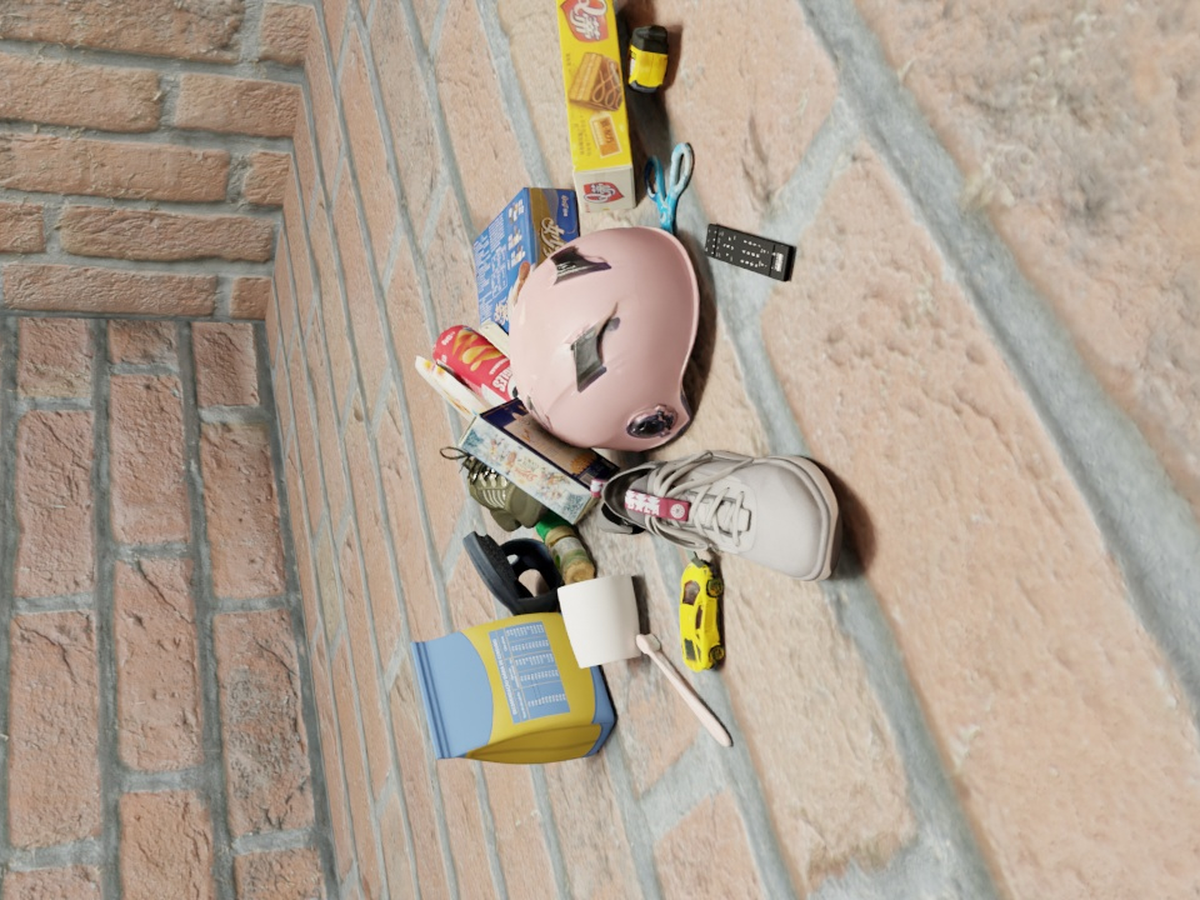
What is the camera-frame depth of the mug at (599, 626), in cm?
125.2
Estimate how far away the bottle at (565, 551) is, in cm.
137.9
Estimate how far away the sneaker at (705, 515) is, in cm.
96.6
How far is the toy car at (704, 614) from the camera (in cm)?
109.1
